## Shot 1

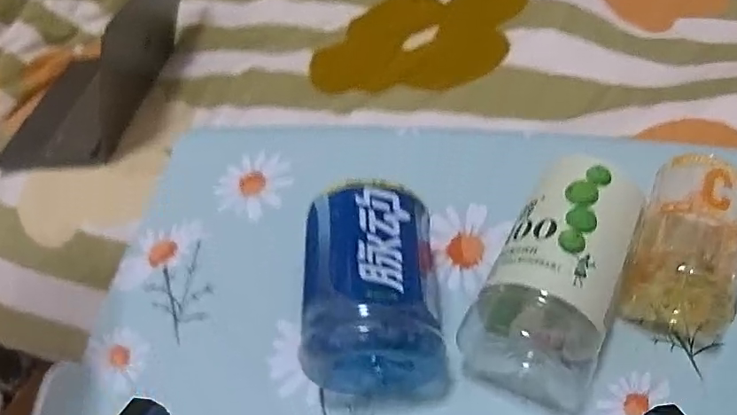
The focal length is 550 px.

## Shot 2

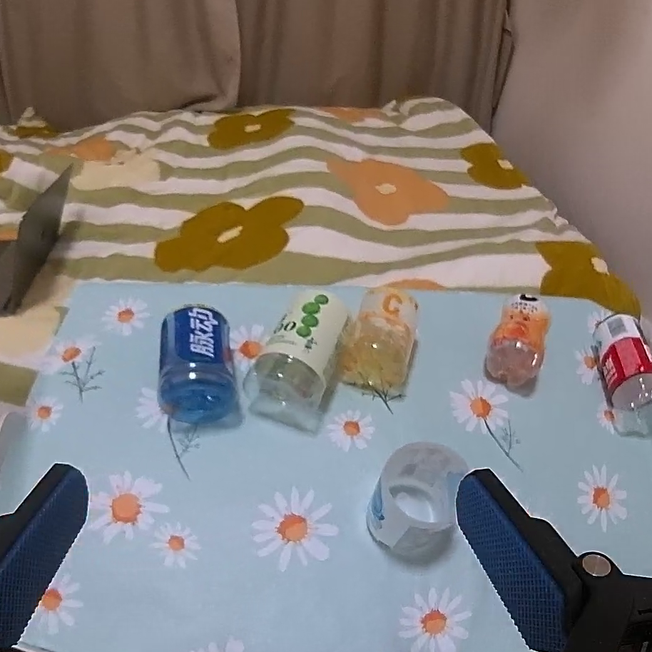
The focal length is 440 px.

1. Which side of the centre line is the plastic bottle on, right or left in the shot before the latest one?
Right.
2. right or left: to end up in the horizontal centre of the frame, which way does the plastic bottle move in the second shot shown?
Right.
